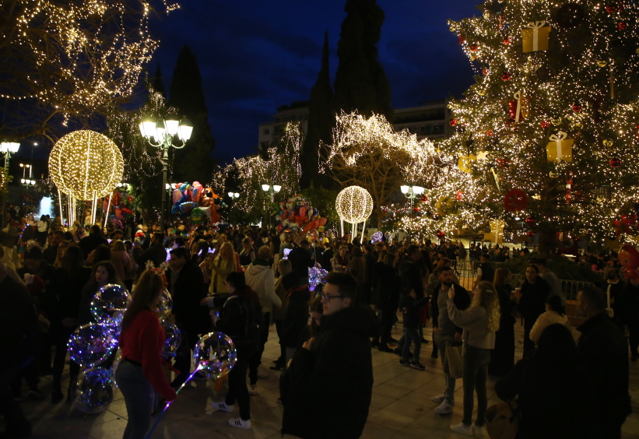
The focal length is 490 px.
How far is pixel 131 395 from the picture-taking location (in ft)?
11.4

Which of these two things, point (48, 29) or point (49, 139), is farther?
point (49, 139)

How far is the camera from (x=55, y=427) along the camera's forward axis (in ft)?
14.7

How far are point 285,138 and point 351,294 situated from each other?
40.7 metres

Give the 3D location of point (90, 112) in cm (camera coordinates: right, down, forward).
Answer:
(-516, -242, 1101)

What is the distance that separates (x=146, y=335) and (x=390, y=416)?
2.90 meters

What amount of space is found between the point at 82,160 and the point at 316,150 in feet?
101

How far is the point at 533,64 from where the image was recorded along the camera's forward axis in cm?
1413

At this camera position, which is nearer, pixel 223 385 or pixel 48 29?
pixel 223 385

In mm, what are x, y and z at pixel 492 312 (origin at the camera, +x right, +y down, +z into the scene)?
(1750, 941, 4932)

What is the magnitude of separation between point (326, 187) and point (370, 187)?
30.1 ft

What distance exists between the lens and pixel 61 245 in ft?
25.2

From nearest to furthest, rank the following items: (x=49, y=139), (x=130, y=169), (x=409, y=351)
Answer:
(x=409, y=351) → (x=49, y=139) → (x=130, y=169)

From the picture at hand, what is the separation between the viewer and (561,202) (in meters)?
14.6

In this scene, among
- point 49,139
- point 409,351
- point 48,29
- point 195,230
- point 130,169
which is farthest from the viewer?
point 130,169

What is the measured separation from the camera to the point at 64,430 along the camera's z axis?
14.6ft

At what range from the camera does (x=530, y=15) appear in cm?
1415

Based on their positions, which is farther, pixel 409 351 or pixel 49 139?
pixel 49 139

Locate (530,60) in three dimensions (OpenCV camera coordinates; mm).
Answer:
(6174, -4661, 14141)

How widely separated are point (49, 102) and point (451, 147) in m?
11.7

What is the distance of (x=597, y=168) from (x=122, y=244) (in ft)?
41.2

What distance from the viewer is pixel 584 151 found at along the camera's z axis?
44.6 feet

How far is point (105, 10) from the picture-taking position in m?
9.90
